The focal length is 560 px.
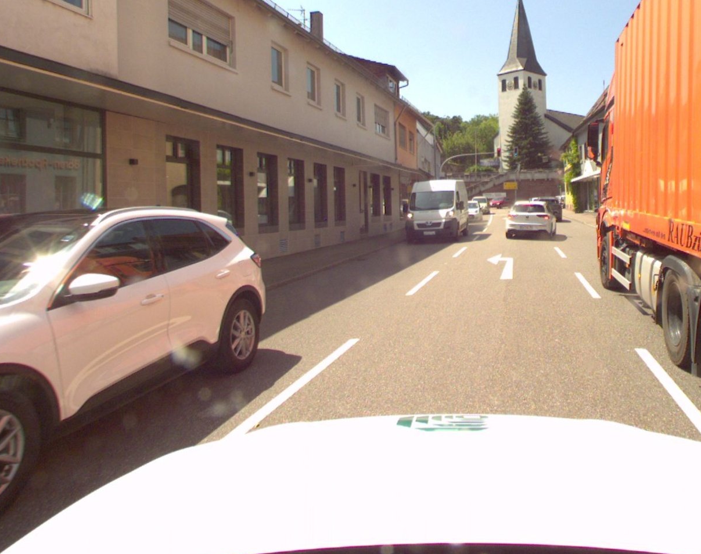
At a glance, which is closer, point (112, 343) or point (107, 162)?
point (112, 343)

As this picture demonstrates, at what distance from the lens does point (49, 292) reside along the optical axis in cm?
388

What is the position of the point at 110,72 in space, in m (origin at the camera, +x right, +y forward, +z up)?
(-4.05, 10.04, 3.51)

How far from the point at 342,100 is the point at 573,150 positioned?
29127 mm

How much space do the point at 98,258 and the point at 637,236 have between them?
596 cm

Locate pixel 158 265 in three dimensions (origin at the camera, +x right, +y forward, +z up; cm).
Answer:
(-137, 442, 11)

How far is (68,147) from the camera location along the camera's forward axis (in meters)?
9.83

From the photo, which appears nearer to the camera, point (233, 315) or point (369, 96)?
point (233, 315)

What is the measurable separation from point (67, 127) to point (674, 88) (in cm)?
915

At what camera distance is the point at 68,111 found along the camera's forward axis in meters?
10.7

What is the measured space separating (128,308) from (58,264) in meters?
1.47

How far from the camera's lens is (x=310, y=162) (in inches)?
730

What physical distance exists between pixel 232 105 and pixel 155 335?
10.6 meters

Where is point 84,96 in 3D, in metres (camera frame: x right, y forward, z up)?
(-4.03, 9.14, 2.80)

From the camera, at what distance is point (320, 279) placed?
12.7 meters

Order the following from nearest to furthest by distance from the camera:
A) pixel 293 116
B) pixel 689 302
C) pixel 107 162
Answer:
pixel 689 302, pixel 107 162, pixel 293 116

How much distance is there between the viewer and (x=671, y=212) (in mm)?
4948

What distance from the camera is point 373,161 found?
68.5 feet

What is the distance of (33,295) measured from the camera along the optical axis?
12.8 ft

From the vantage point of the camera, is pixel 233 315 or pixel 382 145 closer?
pixel 233 315

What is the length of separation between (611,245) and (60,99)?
358 inches

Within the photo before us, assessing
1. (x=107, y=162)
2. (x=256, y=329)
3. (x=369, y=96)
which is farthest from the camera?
(x=369, y=96)

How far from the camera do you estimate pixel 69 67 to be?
25.9 feet
